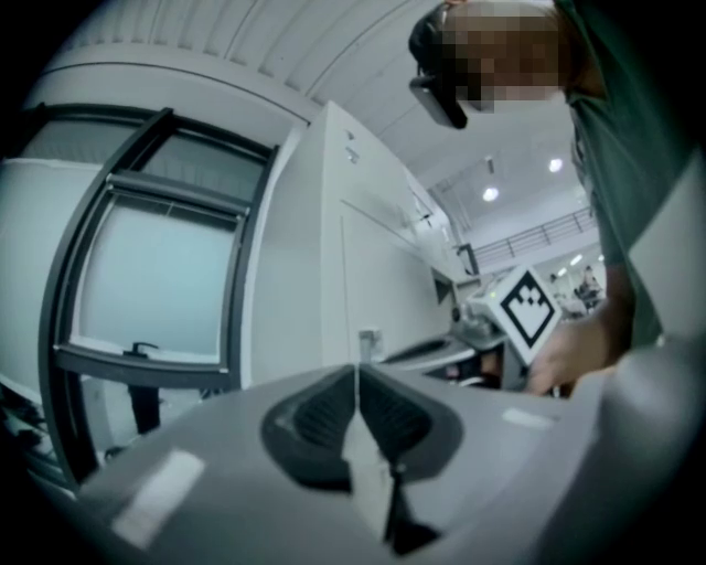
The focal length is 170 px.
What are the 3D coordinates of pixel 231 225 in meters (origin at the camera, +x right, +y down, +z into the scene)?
(-0.661, -0.308, 0.749)

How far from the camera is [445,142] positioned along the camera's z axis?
1242 mm

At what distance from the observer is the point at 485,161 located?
321.9 centimetres

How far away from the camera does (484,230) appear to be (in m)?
5.377

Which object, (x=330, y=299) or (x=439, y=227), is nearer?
(x=330, y=299)

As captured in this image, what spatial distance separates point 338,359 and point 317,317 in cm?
4.6

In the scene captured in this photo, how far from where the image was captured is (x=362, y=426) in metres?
0.141

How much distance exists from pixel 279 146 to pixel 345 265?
1446mm

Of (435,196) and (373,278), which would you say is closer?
(373,278)

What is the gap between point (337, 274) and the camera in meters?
0.183

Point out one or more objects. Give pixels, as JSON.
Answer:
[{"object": "dark-framed window", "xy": [145, 277]}]

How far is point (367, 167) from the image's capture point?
33.1cm

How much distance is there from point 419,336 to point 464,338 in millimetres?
126

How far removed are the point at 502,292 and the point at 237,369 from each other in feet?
2.753

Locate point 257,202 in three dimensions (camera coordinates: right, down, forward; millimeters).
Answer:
(-561, -467, 832)

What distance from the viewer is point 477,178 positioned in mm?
3949

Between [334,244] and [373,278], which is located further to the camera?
[373,278]

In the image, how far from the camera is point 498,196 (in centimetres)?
449.1
